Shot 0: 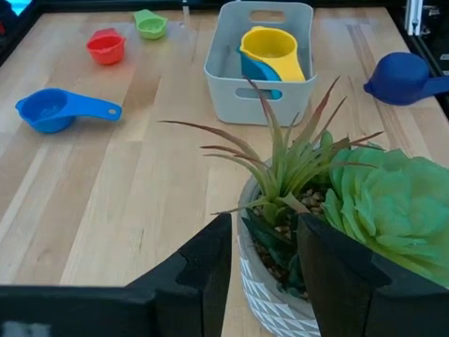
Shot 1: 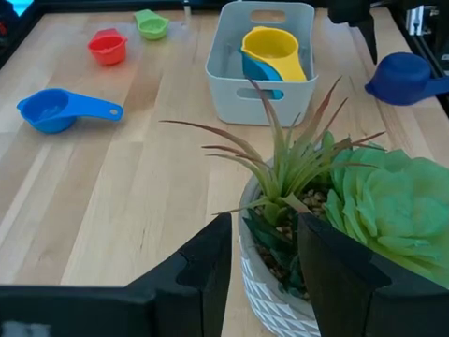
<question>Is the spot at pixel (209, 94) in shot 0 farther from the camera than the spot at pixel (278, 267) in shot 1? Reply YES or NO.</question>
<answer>YES</answer>
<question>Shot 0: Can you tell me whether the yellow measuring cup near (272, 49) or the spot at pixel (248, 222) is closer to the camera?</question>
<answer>The spot at pixel (248, 222)</answer>
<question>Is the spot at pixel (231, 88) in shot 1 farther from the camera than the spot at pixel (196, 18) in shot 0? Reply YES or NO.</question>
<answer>NO</answer>
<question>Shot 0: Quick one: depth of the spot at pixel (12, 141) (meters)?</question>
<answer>0.429 m</answer>
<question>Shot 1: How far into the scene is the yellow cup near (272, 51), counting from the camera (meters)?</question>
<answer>0.447 m</answer>
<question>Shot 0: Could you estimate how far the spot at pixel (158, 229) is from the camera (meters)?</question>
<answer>0.336 m</answer>
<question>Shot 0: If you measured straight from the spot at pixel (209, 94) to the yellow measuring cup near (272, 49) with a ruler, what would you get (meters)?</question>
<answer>0.116 m</answer>
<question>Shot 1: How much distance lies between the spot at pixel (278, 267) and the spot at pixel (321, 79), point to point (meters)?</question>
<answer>0.384 m</answer>
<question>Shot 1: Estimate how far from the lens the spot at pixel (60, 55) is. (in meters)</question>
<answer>0.556 m</answer>
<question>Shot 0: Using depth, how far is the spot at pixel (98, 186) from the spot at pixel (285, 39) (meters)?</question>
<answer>0.326 m</answer>
